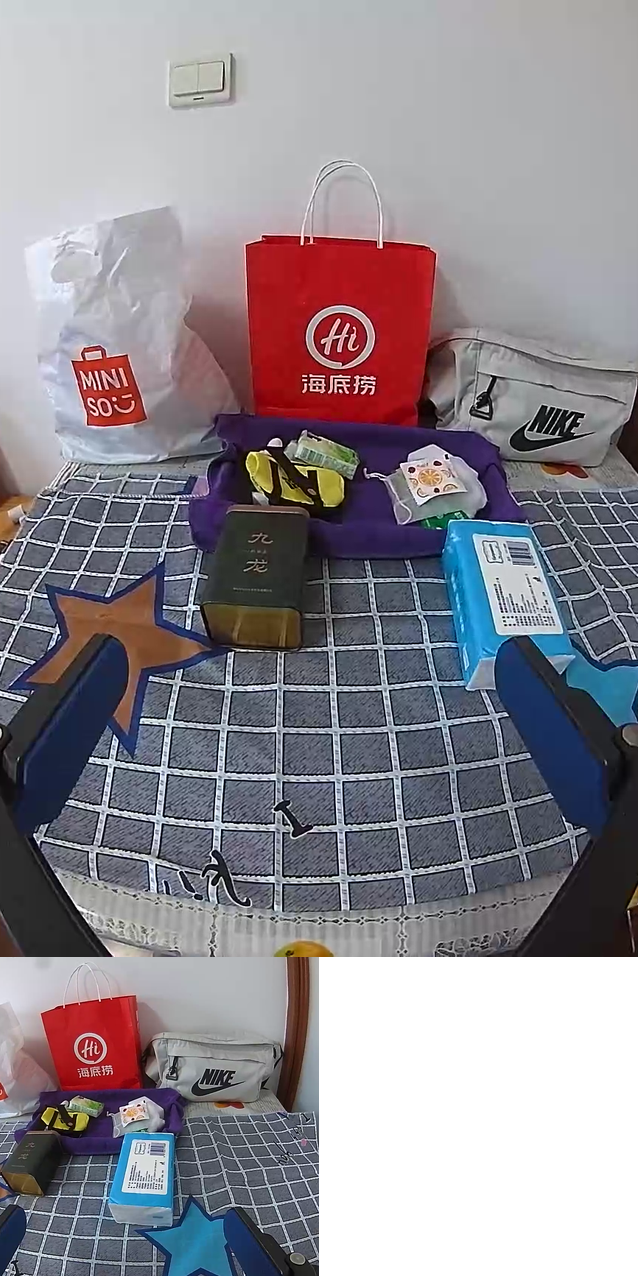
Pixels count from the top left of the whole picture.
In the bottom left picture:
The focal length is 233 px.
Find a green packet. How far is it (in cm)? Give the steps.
Pixel: (87, 1106)
Edges: (69, 1101), (102, 1111)
Span in the image = sqrt((102 - 69)^2 + (1111 - 1101)^2) = 34 px
Physical span: about 8.5 cm
Depth = focal length * physical span / span in the image = 233 * 8.5 / 34 = 58.2 cm
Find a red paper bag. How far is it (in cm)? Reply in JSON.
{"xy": [93, 1046], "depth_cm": 54.8}
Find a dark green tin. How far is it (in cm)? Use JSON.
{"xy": [31, 1163], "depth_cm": 38.6}
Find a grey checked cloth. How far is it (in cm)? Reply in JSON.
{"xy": [102, 1261], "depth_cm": 29.7}
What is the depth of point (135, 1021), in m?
0.540
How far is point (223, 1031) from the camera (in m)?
0.597
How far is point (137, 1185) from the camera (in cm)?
33.1
